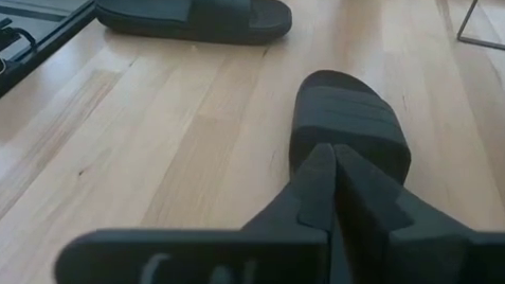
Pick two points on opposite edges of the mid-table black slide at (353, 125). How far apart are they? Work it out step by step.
Actual size: about 8.3 cm
Endpoints: (293, 120), (401, 130)
Size in the image = sqrt((401 - 293)^2 + (130 - 120)^2) = 108 px
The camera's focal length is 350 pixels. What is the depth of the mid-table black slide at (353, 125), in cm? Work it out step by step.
Distance from the camera = focal length * actual size / size in the image = 350 * 8.3 / 108 = 26.9 cm
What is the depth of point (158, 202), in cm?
26.1
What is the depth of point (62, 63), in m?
0.370
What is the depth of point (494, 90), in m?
0.402
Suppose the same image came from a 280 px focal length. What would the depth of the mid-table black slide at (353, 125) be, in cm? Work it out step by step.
Distance from the camera = focal length * actual size / size in the image = 280 * 8.3 / 108 = 21.5 cm
